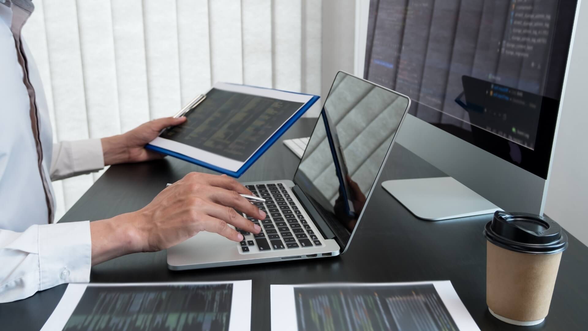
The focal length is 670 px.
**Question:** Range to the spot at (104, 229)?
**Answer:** Approximately 0.841 meters.

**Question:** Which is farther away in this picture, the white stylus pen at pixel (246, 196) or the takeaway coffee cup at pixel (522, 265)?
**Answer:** The white stylus pen.

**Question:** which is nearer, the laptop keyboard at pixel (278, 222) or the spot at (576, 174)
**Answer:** The laptop keyboard at pixel (278, 222).

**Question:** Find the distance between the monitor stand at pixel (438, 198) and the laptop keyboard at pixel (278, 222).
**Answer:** Approximately 0.265 meters.

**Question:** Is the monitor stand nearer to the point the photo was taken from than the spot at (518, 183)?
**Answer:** No.

